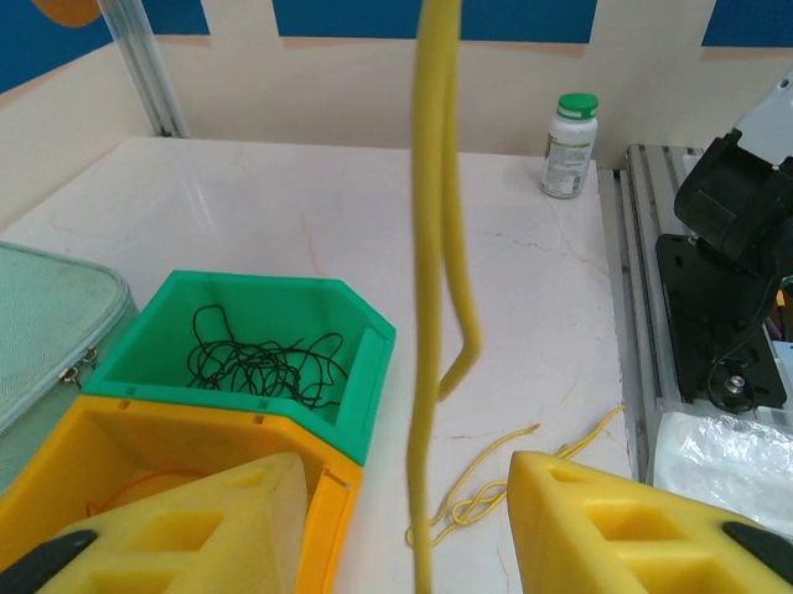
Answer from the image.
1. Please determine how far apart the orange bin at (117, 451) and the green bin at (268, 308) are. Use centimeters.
My estimate is 14.2 cm.
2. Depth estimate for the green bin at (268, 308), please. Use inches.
Around 15.3 in.
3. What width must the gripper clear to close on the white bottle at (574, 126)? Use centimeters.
4.8 cm or so.
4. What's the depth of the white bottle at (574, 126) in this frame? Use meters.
It's 0.510 m away.
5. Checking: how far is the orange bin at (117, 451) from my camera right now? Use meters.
0.323 m.
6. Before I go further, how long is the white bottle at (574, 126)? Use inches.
It comes to about 4.4 in.
